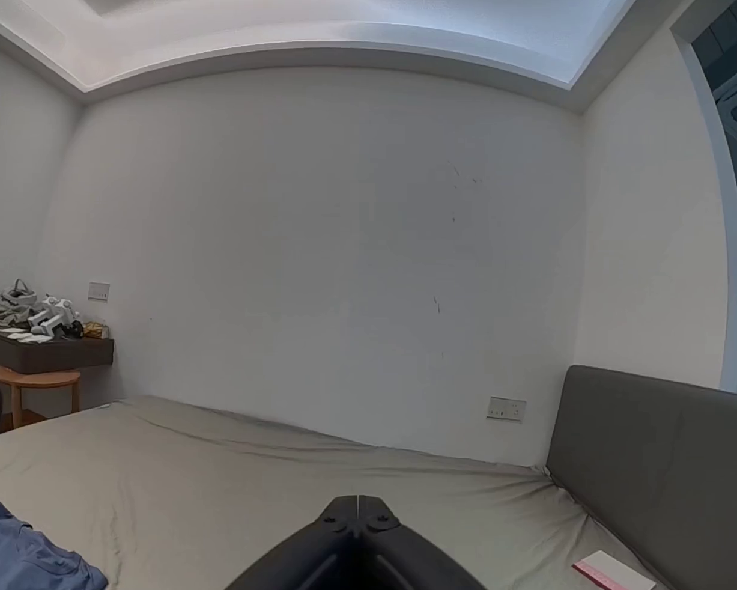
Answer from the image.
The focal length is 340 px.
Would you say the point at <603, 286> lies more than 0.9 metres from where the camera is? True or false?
True.

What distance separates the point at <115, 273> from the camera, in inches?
Approximately 61 inches.

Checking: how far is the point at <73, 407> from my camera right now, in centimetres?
Approximately 114 centimetres.

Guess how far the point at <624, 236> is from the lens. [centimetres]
Approximately 113 centimetres.

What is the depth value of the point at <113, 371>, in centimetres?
Approximately 149 centimetres.

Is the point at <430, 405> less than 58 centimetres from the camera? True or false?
False.

